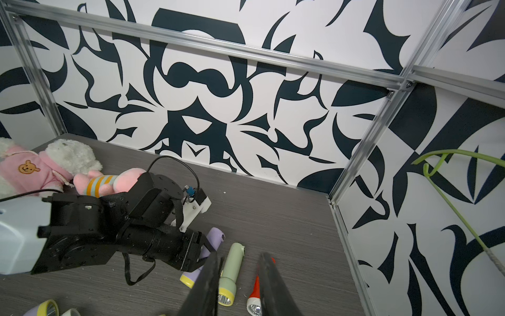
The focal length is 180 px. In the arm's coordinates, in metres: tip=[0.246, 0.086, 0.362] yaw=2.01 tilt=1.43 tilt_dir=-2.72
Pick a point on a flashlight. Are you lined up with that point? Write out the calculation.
Flashlight: pixel (235, 255)
Spot straight below the gripper: below the image
Offset right in the image ≈ 0.021 m
Offset up in the image ≈ 0.177 m
Image right, in the arm's axes = (cos(yaw), sin(yaw)) = (cos(2.01), sin(2.01)) = (-0.425, 0.905)
Image up, in the arm's axes = (-sin(yaw), cos(yaw)) = (-0.905, -0.425)
Move = offset right × image right + offset up × image up = 0.021 × (-0.425, 0.905) + 0.177 × (-0.905, -0.425) = (-0.169, -0.056) m
New position = tip + move = (0.246, 0.086) + (-0.169, -0.056) = (0.077, 0.030) m
Distance to move = √((-0.169)² + (-0.056)²) = 0.178 m
Lined up (within 0.02 m)? 0.178 ≥ 0.02, so no
